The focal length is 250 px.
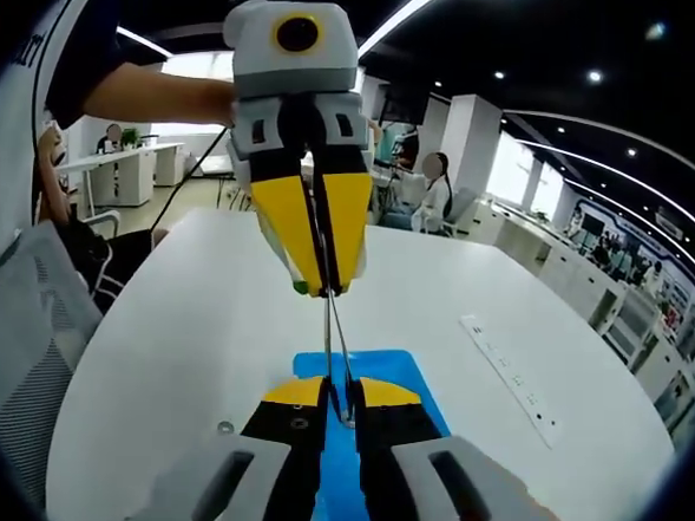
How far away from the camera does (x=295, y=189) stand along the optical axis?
9.5 cm

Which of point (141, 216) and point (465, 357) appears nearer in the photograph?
point (465, 357)

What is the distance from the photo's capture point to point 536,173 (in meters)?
4.338

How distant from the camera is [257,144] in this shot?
0.347ft

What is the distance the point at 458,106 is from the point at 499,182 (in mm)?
1788

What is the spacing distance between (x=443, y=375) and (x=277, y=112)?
333 mm

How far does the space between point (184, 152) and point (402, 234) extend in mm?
4272

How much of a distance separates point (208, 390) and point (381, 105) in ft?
6.588

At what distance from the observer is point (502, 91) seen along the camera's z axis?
267.7 cm

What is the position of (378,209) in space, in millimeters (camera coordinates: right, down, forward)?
(288, -477, 2301)

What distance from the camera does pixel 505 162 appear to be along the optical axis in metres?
4.115

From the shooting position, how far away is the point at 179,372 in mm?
201

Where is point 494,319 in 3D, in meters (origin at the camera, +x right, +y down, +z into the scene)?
(0.303, 0.119, 0.439)

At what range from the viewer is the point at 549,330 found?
1.454 ft

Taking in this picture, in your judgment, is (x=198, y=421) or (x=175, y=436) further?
(x=198, y=421)

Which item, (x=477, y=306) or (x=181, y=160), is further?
(x=181, y=160)

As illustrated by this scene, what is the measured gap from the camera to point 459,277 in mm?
589
